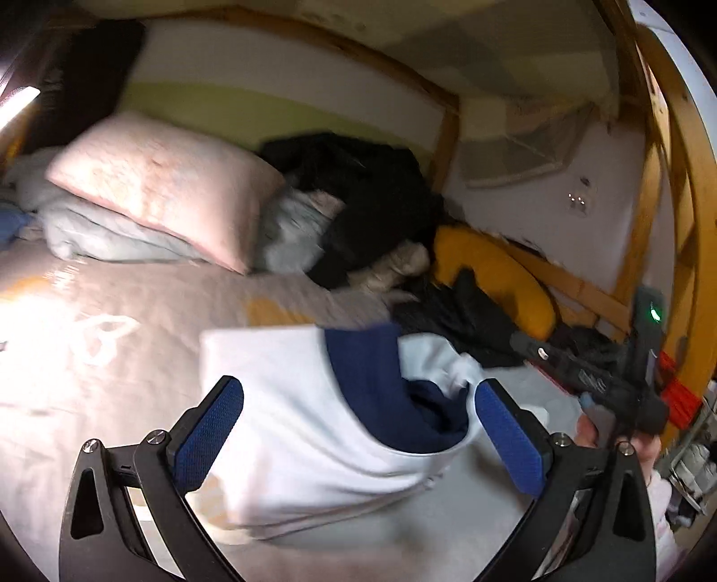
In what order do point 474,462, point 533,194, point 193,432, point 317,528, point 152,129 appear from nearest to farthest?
1. point 193,432
2. point 317,528
3. point 474,462
4. point 152,129
5. point 533,194

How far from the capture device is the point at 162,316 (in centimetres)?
38.8

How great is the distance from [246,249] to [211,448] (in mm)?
601

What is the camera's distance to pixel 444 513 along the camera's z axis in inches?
8.05

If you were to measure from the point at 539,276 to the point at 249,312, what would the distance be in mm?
889

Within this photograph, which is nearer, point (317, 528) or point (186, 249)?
point (317, 528)

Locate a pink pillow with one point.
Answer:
[166,184]

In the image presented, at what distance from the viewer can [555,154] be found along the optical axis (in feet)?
2.19

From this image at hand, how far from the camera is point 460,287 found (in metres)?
0.52

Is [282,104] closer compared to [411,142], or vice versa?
[282,104]

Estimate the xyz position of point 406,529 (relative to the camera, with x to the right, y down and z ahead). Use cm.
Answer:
(4.6, 21.2, 18.2)

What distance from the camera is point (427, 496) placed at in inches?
8.80

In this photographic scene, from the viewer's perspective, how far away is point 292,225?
2.547 ft

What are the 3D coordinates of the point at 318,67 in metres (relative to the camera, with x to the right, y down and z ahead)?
(-0.157, -0.945, 0.819)

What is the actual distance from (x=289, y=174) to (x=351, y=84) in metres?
0.54

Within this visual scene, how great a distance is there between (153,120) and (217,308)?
62.2 cm

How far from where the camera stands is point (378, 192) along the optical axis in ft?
2.51

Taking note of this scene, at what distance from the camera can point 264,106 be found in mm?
813
